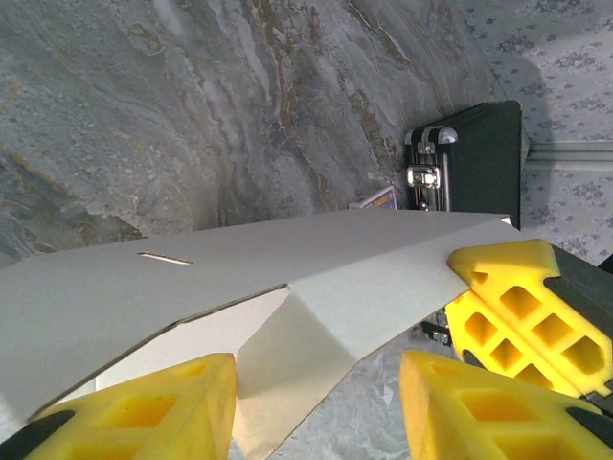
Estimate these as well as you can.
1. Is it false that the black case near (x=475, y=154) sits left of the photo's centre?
yes
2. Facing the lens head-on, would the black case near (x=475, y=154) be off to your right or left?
left
